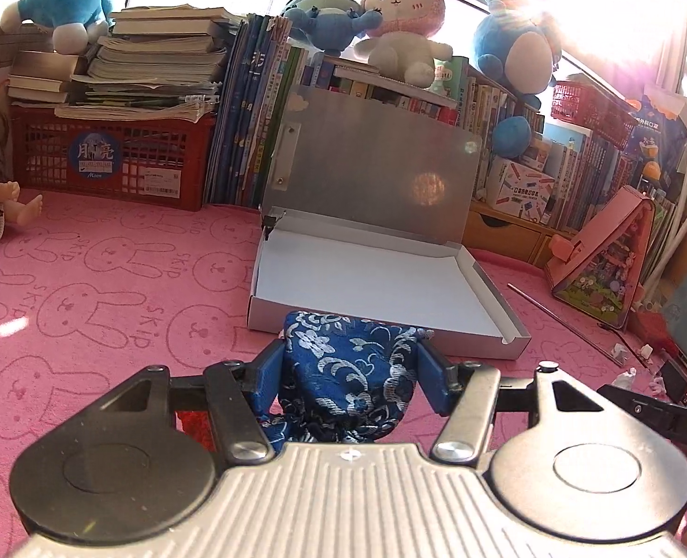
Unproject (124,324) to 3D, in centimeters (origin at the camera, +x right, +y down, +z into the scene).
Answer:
(-18.5, 4.0, 25.2)

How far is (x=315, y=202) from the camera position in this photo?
1.605ft

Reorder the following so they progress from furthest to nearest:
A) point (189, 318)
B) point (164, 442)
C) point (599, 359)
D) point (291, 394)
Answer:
point (599, 359) > point (189, 318) > point (291, 394) > point (164, 442)

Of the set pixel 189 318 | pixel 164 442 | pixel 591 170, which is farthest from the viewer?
pixel 591 170

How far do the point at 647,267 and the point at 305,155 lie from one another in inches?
33.52

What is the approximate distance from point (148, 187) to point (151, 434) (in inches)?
19.00

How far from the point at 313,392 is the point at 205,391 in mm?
44

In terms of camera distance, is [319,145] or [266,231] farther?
[319,145]

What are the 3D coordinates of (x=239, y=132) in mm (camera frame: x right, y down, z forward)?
(-149, -206, 448)

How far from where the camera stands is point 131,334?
0.810ft

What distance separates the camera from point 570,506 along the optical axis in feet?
0.129

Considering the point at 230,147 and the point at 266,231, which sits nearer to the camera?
the point at 266,231

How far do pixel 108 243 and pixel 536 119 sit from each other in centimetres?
72.8

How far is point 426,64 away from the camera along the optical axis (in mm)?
474

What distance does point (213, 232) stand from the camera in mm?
428

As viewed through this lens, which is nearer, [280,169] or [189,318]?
[189,318]

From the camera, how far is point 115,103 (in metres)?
0.344

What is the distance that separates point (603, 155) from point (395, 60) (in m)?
0.498

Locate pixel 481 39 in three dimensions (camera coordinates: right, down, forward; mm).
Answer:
(249, -432, 486)

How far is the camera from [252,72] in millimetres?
402

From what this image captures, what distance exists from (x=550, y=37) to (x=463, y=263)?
0.546m

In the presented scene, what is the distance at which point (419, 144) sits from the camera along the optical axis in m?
0.492

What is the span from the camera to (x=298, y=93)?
444mm
